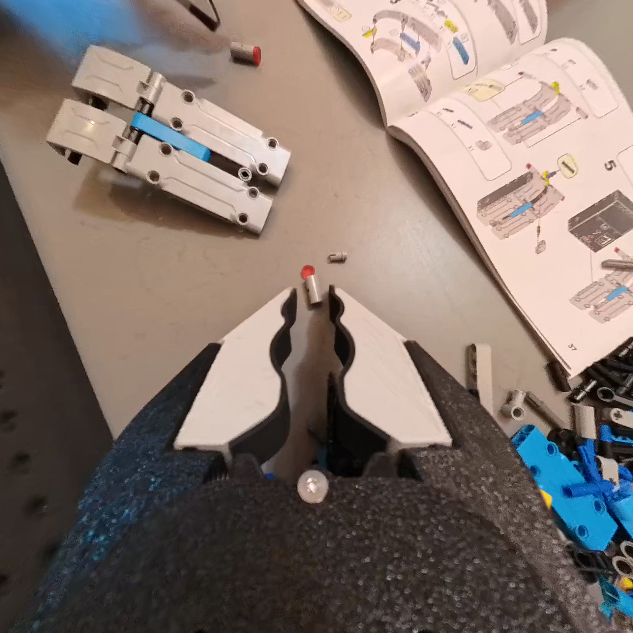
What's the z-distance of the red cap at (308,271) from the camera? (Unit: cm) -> Maybe 15.8 cm.
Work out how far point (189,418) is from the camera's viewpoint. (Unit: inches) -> 2.7 in from the camera.
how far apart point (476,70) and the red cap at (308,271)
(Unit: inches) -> 6.9 in or so.
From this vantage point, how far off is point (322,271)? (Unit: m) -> It's 0.160 m away.
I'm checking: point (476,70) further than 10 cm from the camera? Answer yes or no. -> yes
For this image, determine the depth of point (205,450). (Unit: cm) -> 6.2 cm from the camera.
